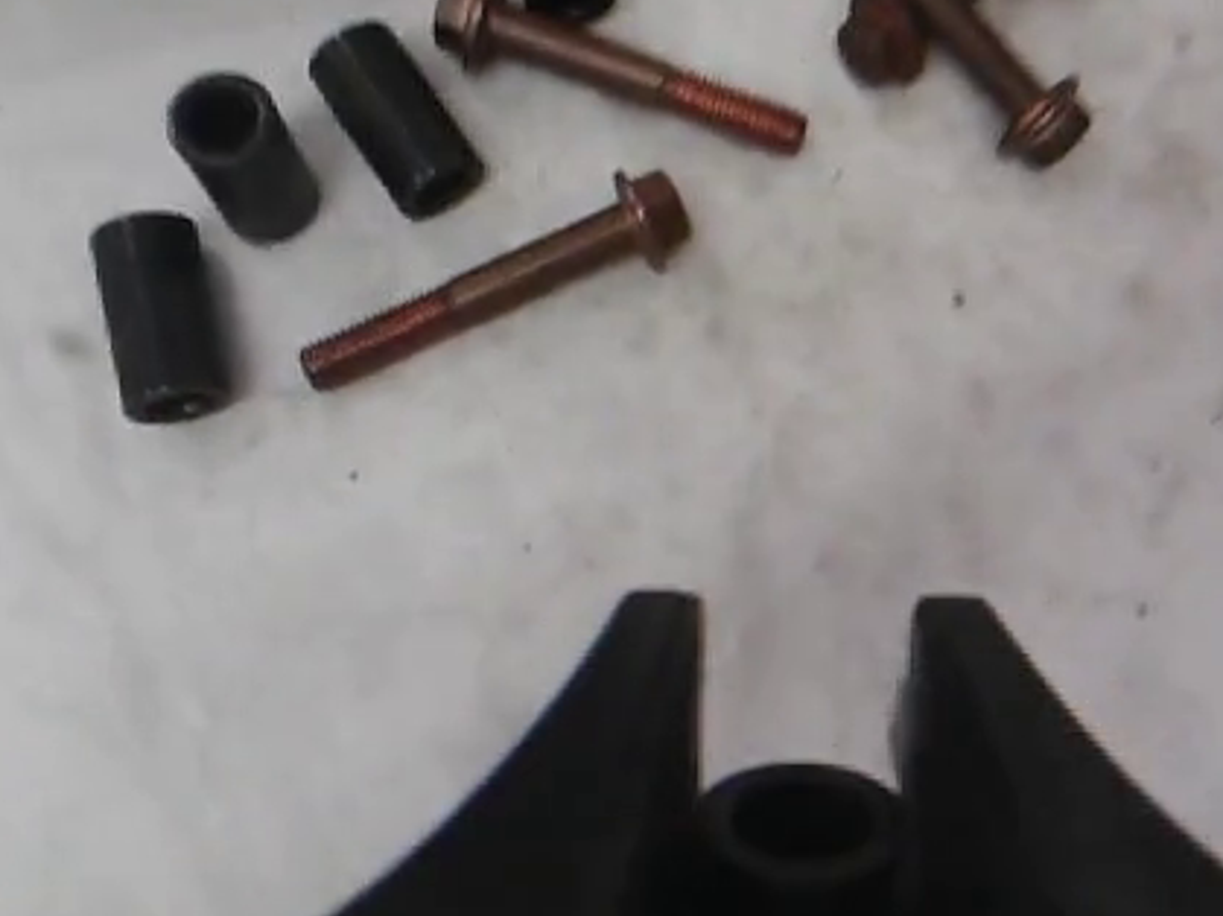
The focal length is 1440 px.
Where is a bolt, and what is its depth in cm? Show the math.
Location: (646, 226)
Edges: (351, 383), (682, 198)
Span in pixels = √((682 - 351)² + (383 - 198)²) = 379 px
Real span ≈ 7.0 cm
Distance from the camera = focal length × real span / span in pixels = 1440 × 7.0 / 379 = 26.6 cm
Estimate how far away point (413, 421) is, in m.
0.267
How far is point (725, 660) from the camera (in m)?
0.261
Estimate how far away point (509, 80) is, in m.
0.287
